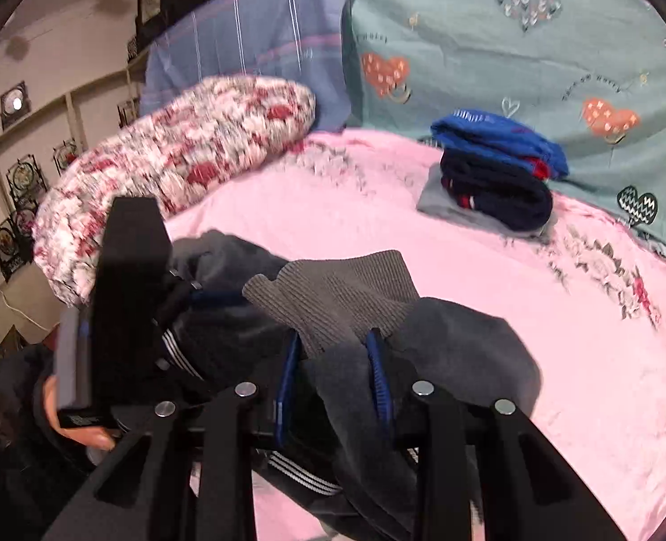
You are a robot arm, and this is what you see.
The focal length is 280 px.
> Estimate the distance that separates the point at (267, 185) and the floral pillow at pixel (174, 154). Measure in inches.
9.0
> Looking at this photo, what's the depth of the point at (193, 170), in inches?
19.9
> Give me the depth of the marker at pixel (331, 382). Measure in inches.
Marker not visible
